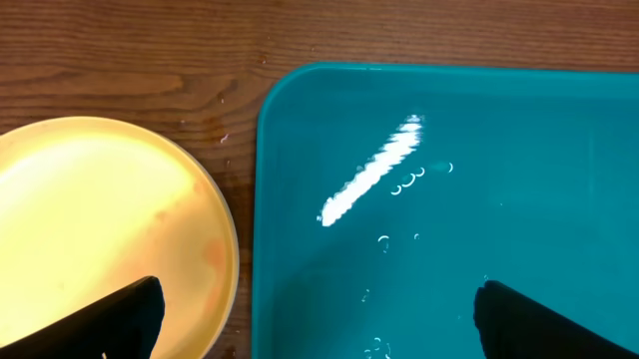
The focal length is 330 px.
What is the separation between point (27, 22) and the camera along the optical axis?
0.232 m

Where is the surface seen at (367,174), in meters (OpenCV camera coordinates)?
(0.034, -0.005, 0.238)

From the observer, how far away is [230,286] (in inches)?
8.36

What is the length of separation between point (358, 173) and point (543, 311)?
0.170 m

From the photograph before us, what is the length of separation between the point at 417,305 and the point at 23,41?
0.343m

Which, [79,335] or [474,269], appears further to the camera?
[474,269]

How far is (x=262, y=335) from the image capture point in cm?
21.9

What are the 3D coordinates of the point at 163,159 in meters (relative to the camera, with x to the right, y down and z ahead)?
(-0.106, -0.014, 0.217)

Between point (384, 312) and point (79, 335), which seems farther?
point (384, 312)

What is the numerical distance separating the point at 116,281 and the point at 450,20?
1.020 ft

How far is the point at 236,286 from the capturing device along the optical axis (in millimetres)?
213

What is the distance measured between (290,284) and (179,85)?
0.543 ft

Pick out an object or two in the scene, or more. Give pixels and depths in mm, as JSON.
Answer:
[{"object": "tray", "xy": [449, 200], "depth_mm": 241}, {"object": "plate", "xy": [95, 213], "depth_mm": 221}]

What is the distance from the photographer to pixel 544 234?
0.244 metres

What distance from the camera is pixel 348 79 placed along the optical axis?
0.234 m

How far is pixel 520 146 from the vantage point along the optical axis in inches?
9.69

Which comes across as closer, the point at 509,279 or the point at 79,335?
the point at 79,335

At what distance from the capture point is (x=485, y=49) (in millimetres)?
251
